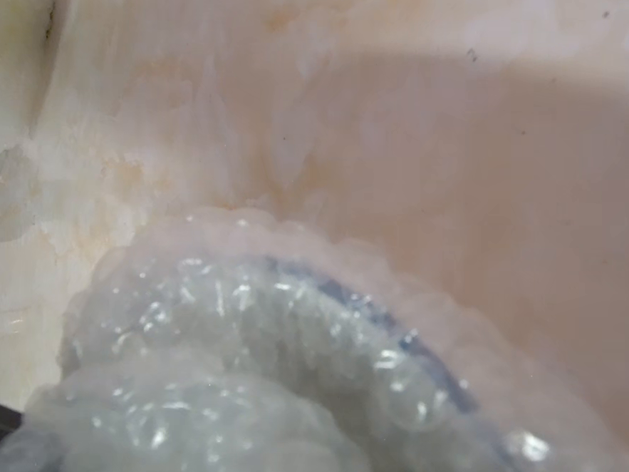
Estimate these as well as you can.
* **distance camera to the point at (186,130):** 0.229 m.
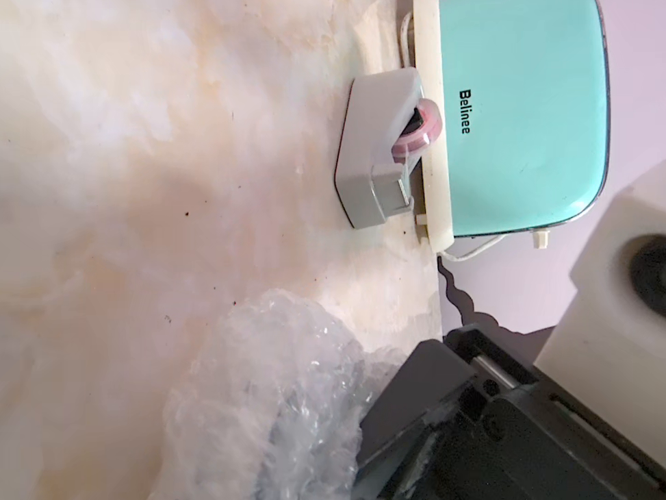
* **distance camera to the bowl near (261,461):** 0.109 m.
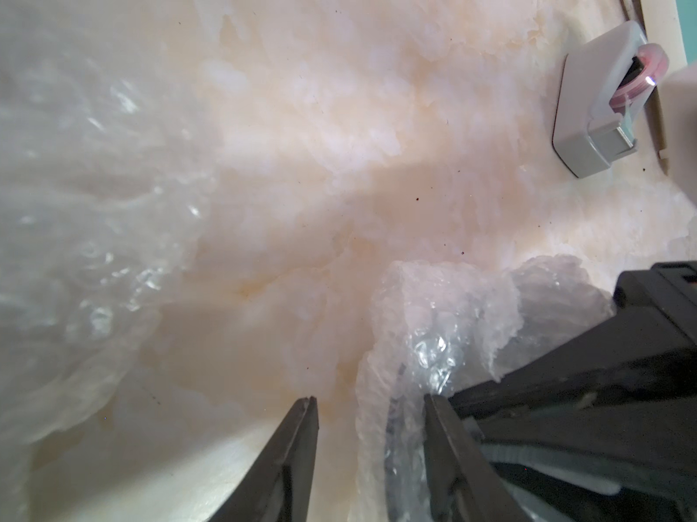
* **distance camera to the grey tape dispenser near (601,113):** 0.214 m.
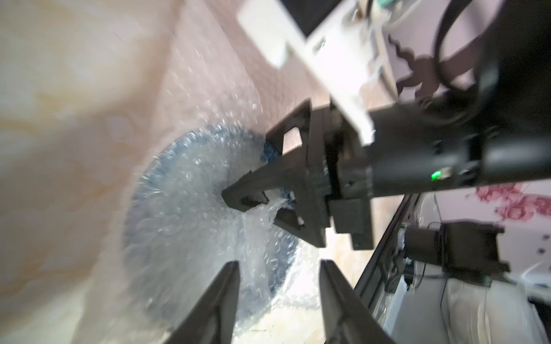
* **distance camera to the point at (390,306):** 0.337 m.
